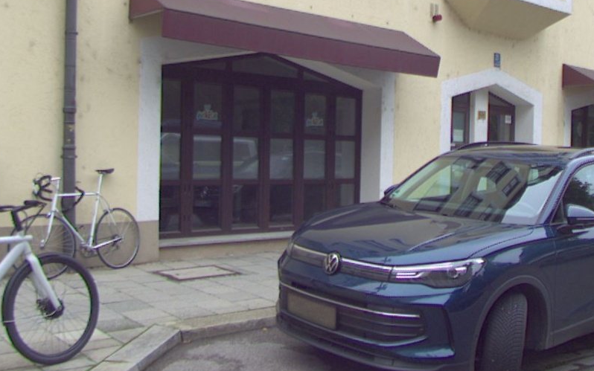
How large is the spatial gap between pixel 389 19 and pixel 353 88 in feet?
3.89

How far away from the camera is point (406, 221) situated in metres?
5.18

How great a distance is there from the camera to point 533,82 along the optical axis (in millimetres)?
14346

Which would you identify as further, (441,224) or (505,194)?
(505,194)

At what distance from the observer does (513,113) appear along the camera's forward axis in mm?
14684

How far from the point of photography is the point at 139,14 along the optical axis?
28.5 feet

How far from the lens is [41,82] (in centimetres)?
800

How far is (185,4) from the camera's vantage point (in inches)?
326

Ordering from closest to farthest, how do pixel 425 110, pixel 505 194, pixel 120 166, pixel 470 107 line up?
pixel 505 194
pixel 120 166
pixel 425 110
pixel 470 107

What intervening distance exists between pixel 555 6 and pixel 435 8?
8.69ft

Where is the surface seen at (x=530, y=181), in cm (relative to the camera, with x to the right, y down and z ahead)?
(243, -5, 769)

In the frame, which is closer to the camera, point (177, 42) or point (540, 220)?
point (540, 220)

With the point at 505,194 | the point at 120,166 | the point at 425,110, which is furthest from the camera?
the point at 425,110

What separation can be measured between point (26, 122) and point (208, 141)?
2.66 metres

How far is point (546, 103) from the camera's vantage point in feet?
48.3

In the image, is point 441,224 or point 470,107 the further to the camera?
point 470,107

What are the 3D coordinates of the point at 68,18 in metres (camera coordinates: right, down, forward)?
(-2.50, -1.75, 8.03)

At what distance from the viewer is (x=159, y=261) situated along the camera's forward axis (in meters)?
8.87

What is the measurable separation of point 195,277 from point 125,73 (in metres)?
2.47

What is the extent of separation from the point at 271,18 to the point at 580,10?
899 centimetres

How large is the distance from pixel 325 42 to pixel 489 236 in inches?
211

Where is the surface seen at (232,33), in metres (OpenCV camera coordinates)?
(-0.75, -1.73, 8.64)

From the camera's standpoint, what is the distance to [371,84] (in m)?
11.6
